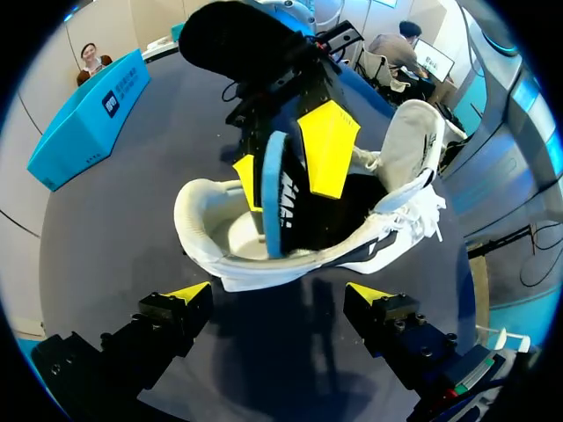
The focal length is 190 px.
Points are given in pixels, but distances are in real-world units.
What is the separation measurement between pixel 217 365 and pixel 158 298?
0.516ft

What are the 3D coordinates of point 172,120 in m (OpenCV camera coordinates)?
(-0.204, -0.182, 0.278)

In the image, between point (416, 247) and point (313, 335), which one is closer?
point (313, 335)

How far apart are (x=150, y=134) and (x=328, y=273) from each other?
0.37 metres

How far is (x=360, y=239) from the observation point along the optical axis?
10.2 cm

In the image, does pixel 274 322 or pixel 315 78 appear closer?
pixel 315 78

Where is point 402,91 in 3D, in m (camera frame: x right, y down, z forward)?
(1.262, -1.273, 1.281)

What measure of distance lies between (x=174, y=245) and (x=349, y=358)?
24.3 cm

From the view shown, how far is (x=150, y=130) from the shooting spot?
0.880ft

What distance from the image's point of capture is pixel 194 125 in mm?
272

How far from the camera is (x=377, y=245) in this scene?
0.480 feet

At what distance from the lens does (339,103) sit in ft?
0.24

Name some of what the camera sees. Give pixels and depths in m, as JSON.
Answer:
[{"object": "insole", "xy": [274, 188], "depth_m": 0.084}]

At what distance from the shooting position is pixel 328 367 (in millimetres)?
150

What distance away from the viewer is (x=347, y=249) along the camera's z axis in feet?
0.34

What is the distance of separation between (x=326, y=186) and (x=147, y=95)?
1.807ft

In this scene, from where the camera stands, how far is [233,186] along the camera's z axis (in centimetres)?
12.6
